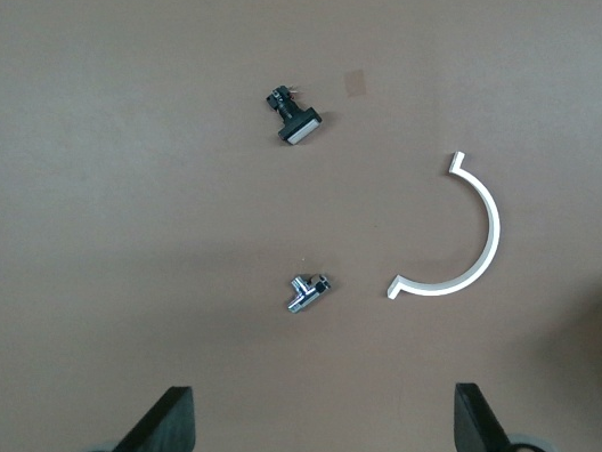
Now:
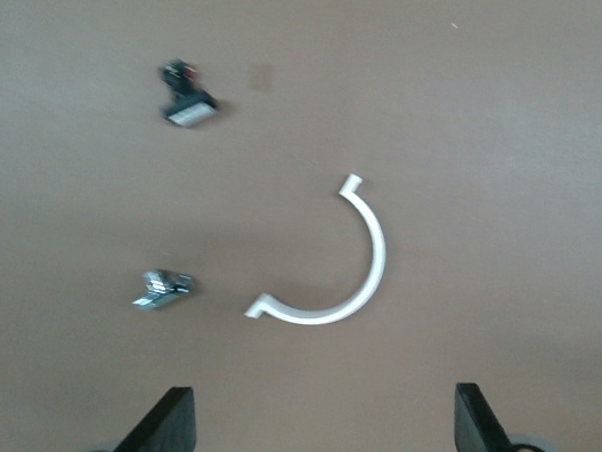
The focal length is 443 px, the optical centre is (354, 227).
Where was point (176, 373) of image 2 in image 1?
[333, 364]
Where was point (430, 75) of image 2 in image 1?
[507, 45]
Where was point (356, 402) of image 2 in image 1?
[497, 356]
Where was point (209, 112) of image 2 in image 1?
[315, 126]
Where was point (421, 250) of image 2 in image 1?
[530, 206]
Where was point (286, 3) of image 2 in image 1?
[364, 12]
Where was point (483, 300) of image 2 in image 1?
[597, 239]
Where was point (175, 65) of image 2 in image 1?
[279, 91]
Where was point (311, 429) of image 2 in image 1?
hidden
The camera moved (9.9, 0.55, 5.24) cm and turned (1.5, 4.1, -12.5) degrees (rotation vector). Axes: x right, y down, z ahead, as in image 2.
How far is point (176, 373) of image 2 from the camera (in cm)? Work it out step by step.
In image 1: (333, 364)
Lens distortion: small
With the camera's turn undone = (333, 364) rotated by (-1.5, -4.1, 12.5) degrees = (270, 367)
Disparity in x = 270 - 176 = 94 px
Pixels from centre = 270 - 354 = -84 px
Depth = (focal length × move right - pixels from centre × move ahead) / disparity = (443 × 9.9 - (-84) × 5.24) / 94 = (4385.7 - (-440.16)) / 94 = 4825.86 / 94 = 51.3 cm
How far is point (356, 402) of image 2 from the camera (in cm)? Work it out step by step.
In image 1: (497, 356)
Lens distortion: small
With the camera's turn undone = (497, 356) rotated by (-1.5, -4.1, 12.5) degrees = (432, 390)
Disparity in x = 432 - 356 = 76 px
Pixels from centre = 432 - 354 = 78 px
Depth = (focal length × move right - pixels from centre × move ahead) / disparity = (443 × 9.9 - 78 × 5.24) / 76 = (4385.7 - 408.72) / 76 = 3976.98 / 76 = 52.3 cm
